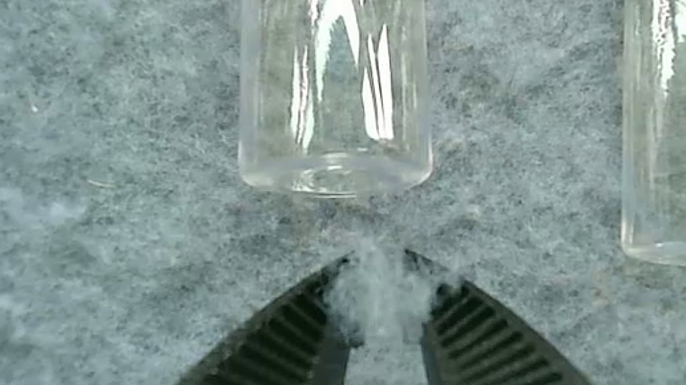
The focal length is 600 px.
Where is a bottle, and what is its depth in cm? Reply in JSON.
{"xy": [334, 20], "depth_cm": 13.1}
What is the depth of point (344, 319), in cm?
11.9
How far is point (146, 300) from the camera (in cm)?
14.1
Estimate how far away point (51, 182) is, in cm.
14.5
